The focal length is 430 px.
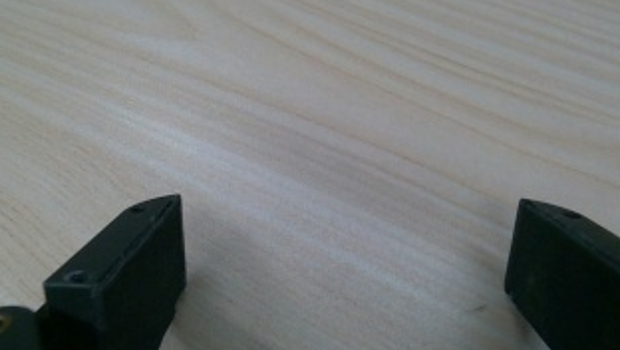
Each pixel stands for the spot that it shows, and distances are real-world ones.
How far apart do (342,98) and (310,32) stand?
0.030 meters

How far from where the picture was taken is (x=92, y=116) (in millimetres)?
127

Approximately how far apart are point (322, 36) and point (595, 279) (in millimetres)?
108

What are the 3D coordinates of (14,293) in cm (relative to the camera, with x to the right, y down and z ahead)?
(-7.0, 2.8, 10.0)

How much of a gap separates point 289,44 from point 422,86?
0.149 ft

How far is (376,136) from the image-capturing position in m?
0.126

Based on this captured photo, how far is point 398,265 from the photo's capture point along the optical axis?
0.106m

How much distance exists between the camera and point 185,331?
0.097 metres

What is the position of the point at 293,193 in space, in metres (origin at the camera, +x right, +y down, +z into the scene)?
(-0.005, 0.005, 0.115)

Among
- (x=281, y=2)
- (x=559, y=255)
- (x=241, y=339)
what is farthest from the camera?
(x=281, y=2)

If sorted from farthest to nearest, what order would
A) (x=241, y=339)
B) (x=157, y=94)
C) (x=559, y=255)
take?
(x=157, y=94) → (x=241, y=339) → (x=559, y=255)

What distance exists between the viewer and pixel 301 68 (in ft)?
0.456

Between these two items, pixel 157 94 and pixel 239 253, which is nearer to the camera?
pixel 239 253

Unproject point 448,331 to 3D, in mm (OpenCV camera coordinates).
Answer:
(31, 36, 97)

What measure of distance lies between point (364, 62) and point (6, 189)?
11.0 cm

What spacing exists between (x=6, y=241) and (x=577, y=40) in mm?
181

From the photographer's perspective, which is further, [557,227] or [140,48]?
[140,48]

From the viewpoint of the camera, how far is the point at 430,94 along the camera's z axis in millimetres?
134

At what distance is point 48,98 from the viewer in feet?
0.428

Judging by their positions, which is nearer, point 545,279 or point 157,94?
point 545,279

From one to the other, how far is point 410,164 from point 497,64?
5.0 centimetres

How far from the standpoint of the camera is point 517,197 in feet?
0.380

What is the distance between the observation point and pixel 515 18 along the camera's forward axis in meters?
0.152
